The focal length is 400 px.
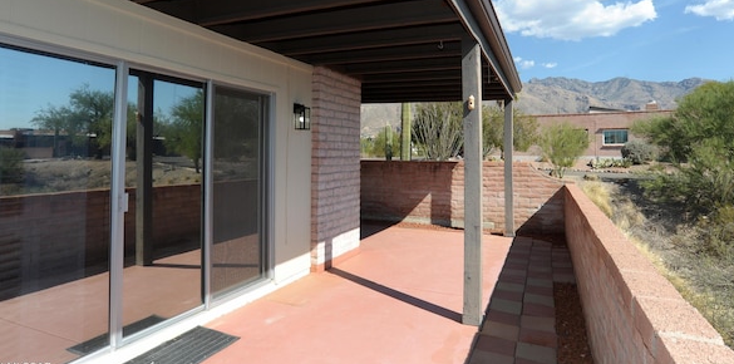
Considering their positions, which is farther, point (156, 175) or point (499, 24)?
point (499, 24)

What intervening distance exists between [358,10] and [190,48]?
5.19 feet

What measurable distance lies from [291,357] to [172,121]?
2.29m

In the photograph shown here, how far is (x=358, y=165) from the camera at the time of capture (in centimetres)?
660

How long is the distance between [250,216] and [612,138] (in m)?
36.3

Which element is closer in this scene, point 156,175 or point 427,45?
point 156,175

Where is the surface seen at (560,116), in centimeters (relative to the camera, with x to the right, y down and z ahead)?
(1611, -548, 3287)

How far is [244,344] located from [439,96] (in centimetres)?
637

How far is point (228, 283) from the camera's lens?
4.19m

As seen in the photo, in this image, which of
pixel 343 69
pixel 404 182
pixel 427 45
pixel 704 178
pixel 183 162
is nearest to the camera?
pixel 183 162

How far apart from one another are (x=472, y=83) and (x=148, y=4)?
2.94m

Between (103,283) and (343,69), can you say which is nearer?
(103,283)

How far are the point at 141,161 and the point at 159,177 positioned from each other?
0.73 ft

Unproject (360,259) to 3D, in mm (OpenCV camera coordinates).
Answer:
(-98, 1228, 6287)

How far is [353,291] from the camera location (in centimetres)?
475

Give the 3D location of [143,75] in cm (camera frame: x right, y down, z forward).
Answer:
(-185, -88, 332)

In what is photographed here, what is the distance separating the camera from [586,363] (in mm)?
3084

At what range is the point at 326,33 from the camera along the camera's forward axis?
12.4 ft

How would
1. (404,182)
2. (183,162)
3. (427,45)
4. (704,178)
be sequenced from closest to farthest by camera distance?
1. (183,162)
2. (427,45)
3. (404,182)
4. (704,178)

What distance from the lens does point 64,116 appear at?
9.23 ft

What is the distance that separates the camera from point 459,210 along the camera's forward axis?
8877 millimetres

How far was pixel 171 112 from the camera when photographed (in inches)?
140

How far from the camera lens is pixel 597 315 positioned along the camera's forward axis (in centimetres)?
296
